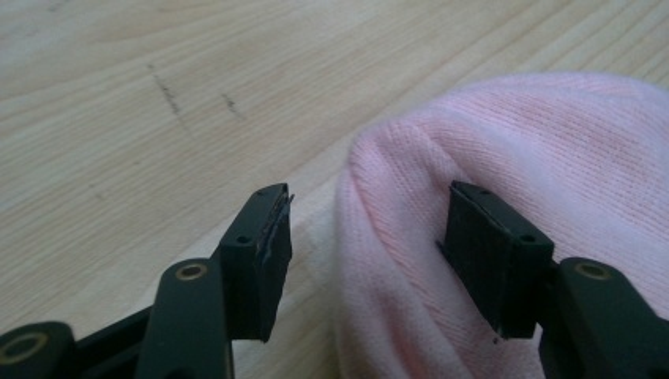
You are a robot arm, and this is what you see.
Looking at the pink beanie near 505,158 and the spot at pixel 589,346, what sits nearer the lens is the spot at pixel 589,346.
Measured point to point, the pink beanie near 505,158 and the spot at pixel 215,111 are 113 mm apart.
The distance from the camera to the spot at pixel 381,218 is 99 mm.
